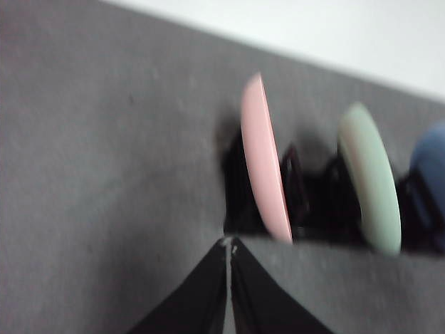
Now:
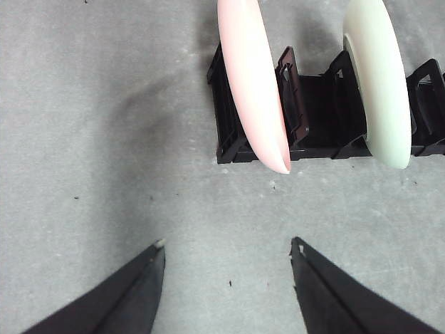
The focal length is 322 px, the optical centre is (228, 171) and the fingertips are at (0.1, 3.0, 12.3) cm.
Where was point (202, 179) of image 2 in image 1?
[208, 245]
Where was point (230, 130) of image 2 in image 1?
[238, 207]
